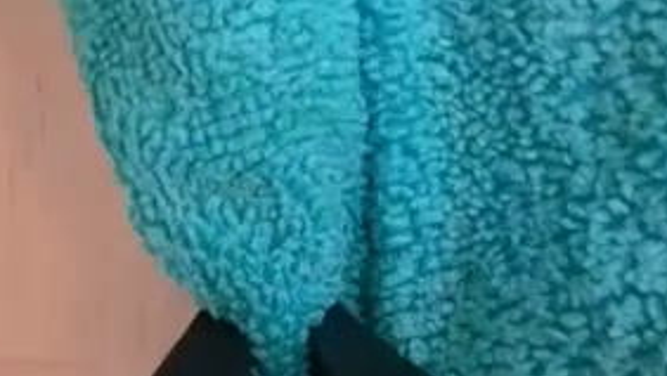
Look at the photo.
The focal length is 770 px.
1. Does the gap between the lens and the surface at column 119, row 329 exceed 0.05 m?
yes
